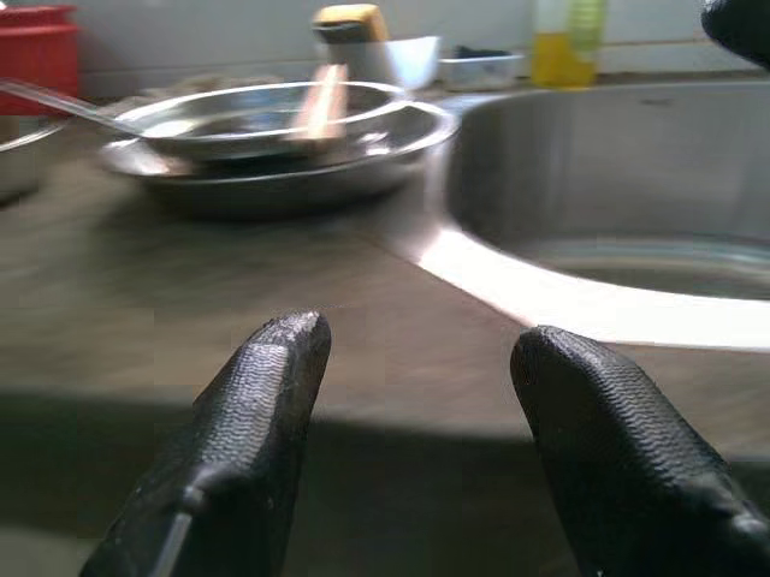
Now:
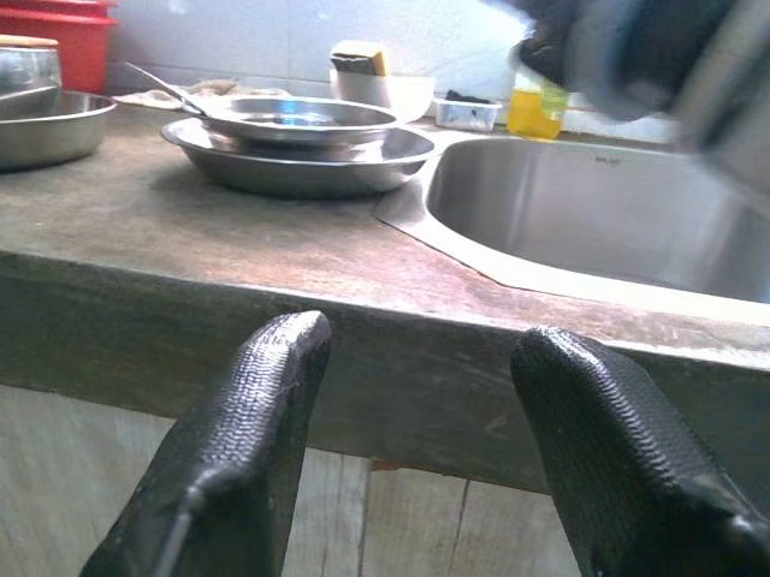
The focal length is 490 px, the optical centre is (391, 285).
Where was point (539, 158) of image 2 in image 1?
[573, 111]
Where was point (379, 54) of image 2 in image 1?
[371, 16]
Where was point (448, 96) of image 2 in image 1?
[457, 53]
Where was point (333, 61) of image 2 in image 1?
[320, 33]
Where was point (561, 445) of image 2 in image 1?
on the gripper
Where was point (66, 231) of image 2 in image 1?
out of view
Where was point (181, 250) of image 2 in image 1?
[94, 334]
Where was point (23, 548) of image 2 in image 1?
out of view
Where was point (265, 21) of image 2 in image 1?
out of view
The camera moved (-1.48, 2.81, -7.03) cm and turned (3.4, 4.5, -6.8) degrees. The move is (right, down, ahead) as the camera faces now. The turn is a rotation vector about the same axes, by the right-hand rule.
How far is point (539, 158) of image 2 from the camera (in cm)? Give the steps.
Match in image 1: (573, 111)
Lens distortion: small
Without the rotation = (573, 111) rotated by (-3.4, -4.5, 6.8) degrees = (544, 167)
Shift in y = 167 - 158 = 9 px, too small to triangulate
Depth by eye ≈ 62.1 cm
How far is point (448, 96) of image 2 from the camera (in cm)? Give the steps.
Match in image 1: (457, 53)
Lens distortion: small
Without the rotation = (457, 53) rotated by (-3.4, -4.5, 6.8) degrees = (441, 96)
Shift in x = 441 - 448 = -7 px, too small to triangulate
Depth by eye ≈ 66.5 cm
